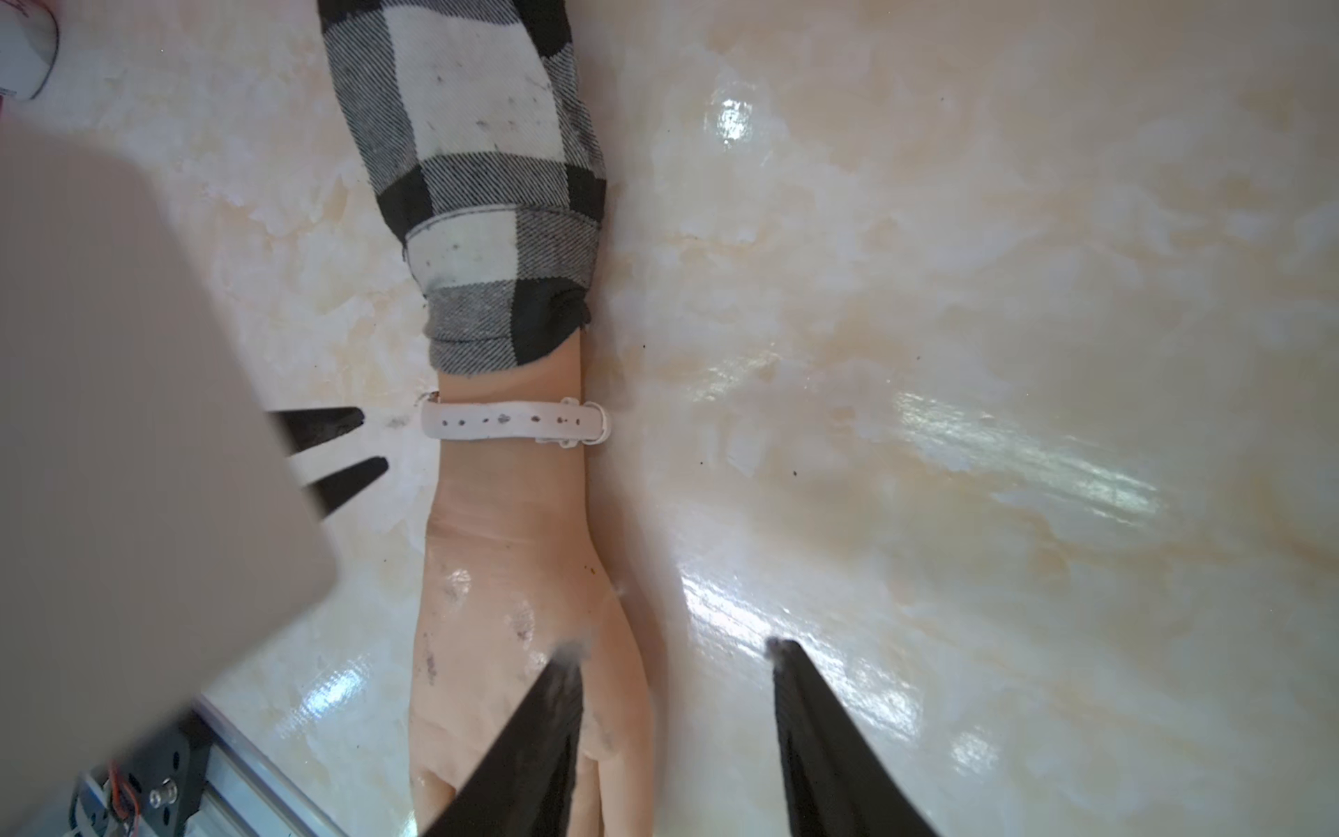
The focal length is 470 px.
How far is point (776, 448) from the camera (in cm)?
15.2
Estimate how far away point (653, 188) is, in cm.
16.3
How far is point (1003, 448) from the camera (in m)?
0.131
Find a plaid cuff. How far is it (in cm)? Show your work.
Position in the image: (467, 117)
Endpoints: (375, 193), (595, 138)
Size in pixels = √((595 - 375)² + (193 - 138)²) = 227 px
Real size ≈ 6.5 cm
Depth = focal length × real size / size in pixels = 470 × 6.5 / 227 = 13.5 cm
